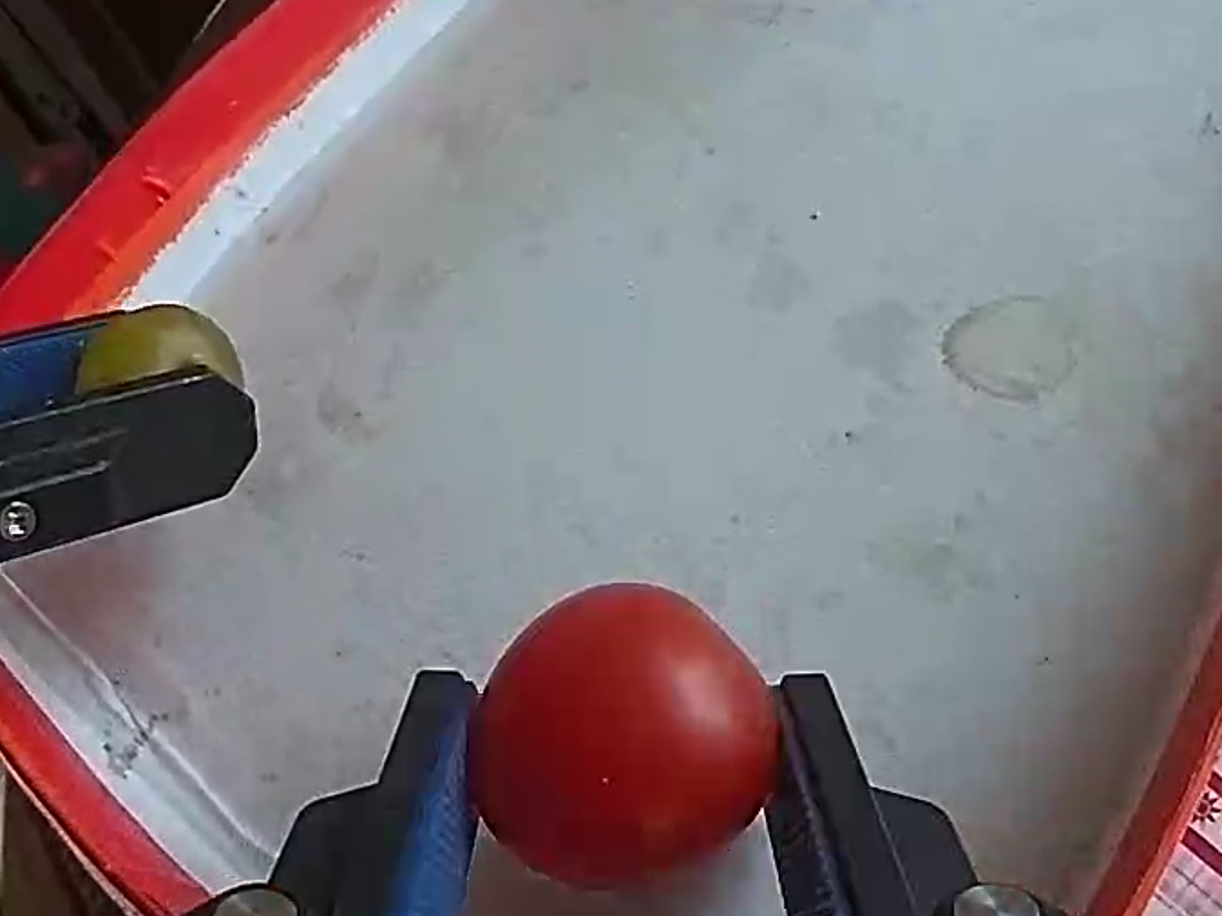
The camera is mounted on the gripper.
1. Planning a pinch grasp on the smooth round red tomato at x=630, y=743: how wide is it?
The breadth of the smooth round red tomato at x=630, y=743 is about 3.1 cm.
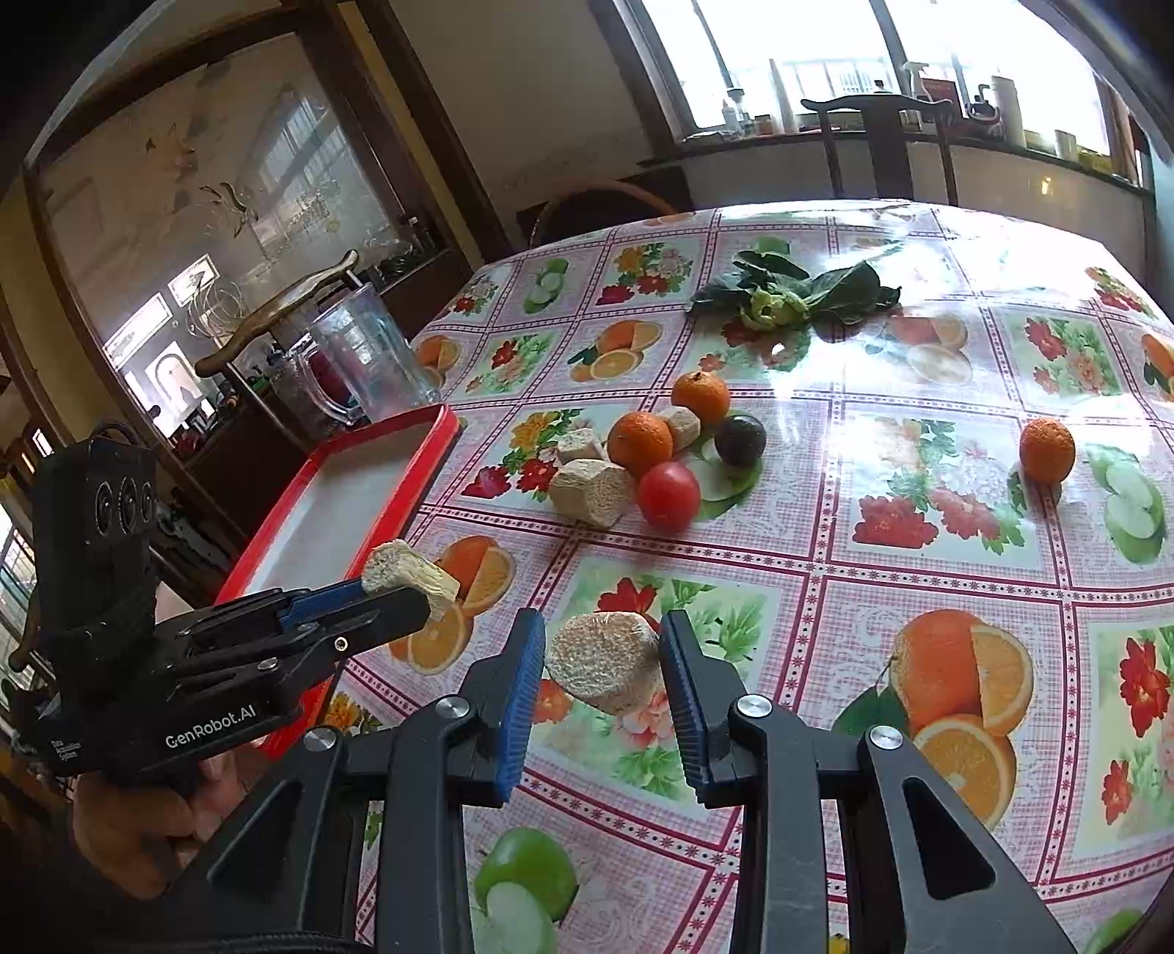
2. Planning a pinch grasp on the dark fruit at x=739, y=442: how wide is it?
The breadth of the dark fruit at x=739, y=442 is about 2.6 cm.
